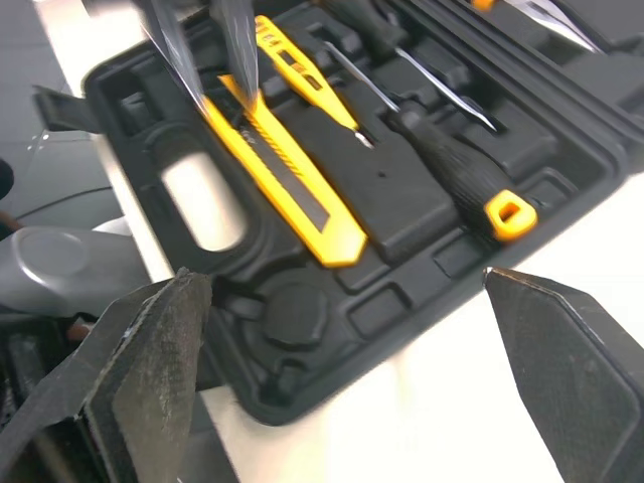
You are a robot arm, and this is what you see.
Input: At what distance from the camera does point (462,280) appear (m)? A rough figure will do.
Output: 0.15 m, roughly.
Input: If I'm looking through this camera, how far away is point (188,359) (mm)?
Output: Close to 83 mm.
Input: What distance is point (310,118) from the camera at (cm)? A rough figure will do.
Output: Maybe 21 cm.
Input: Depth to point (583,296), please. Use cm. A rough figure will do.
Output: About 7 cm from the camera.
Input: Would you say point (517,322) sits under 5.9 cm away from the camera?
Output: No
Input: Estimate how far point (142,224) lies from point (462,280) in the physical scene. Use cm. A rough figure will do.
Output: I'd say 16 cm.
